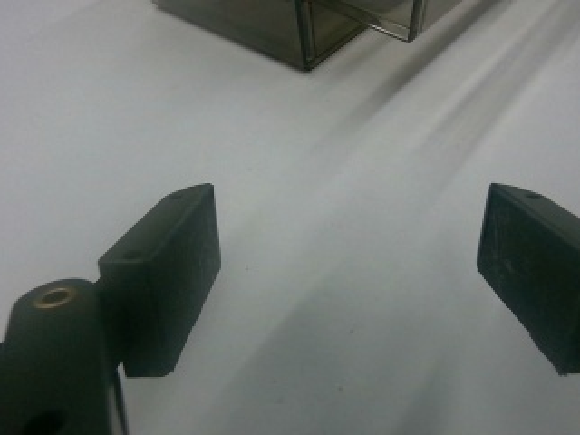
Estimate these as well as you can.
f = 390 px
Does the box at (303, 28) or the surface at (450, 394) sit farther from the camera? Looks like the box at (303, 28).
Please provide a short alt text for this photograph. Two dark gripper fingers are held open above a pale surface, with a smoky, see-through plastic container partly visible at the top.
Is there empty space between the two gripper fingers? Yes, there is no object held between the two gripper fingers.
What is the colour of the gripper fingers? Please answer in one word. Black
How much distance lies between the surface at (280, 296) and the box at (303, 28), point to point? Somewhere around 121 millimetres.
